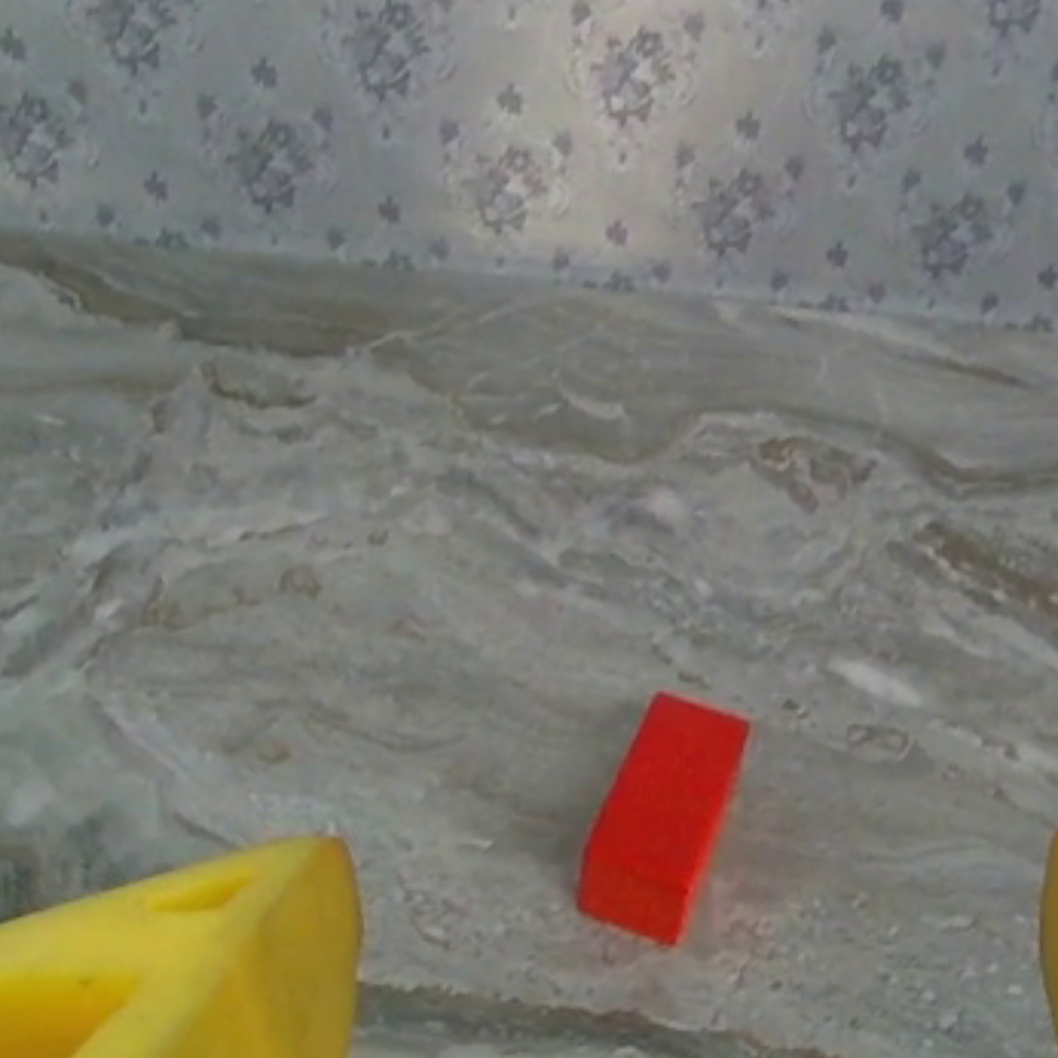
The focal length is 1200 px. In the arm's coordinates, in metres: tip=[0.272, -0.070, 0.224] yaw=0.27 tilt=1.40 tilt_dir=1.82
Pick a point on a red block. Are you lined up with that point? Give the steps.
Red block: at (668, 814)
Going straight down, the gripper lands: below the image
Offset right in the image ≈ 0.020 m
Offset up in the image ≈ 0.149 m
Image right, in the arm's axes = (cos(yaw), sin(yaw)) = (cos(0.27), sin(0.27)) = (0.964, 0.267)
Image up, in the arm's axes = (-sin(yaw), cos(yaw)) = (-0.267, 0.964)
Move = offset right · image right + offset up · image up = 0.020 · (0.964, 0.267) + 0.149 · (-0.267, 0.964) = (-0.021, 0.149) m
Target = tip + move = (0.272, -0.070) + (-0.021, 0.149) = (0.251, 0.079) m
Distance to move = √((-0.021)² + 0.149²) = 0.150 m
Lined up (within 0.02 m)? 0.150 ≥ 0.02, so no
